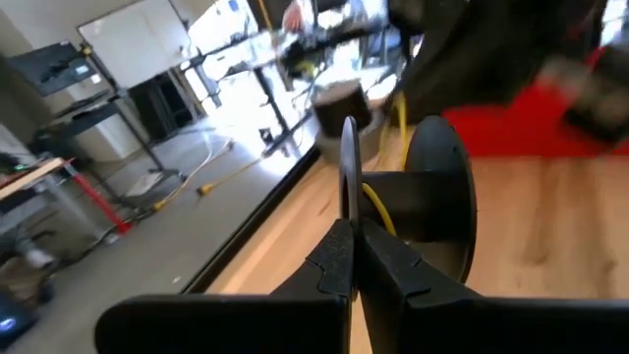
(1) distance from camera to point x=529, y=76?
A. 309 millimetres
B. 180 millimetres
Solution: B. 180 millimetres
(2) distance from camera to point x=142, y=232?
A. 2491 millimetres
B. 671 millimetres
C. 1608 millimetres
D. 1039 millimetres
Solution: A. 2491 millimetres
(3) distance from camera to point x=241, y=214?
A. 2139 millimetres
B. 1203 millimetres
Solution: A. 2139 millimetres
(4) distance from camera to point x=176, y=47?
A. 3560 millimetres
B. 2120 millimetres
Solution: A. 3560 millimetres
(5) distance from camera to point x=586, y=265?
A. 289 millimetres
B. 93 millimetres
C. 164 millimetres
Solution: A. 289 millimetres
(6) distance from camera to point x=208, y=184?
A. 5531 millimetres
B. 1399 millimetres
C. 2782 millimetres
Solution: C. 2782 millimetres
